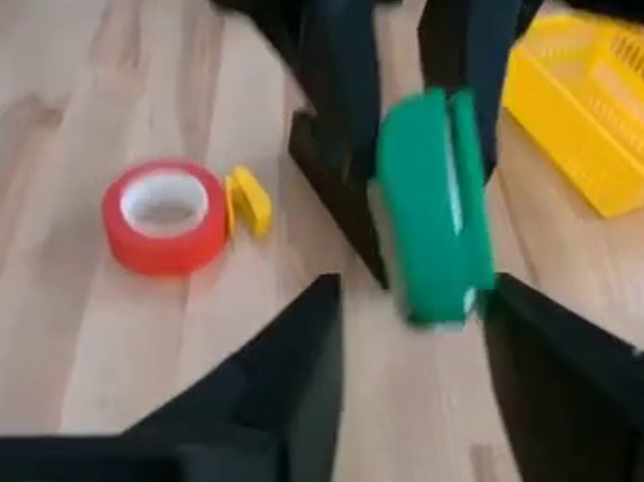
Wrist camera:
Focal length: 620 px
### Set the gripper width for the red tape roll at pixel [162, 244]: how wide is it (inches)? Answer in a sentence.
For the red tape roll at pixel [162, 244], the width is 2.3 in.

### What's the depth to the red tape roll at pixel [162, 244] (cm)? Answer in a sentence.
The z-distance from the camera to the red tape roll at pixel [162, 244] is 30.0 cm.

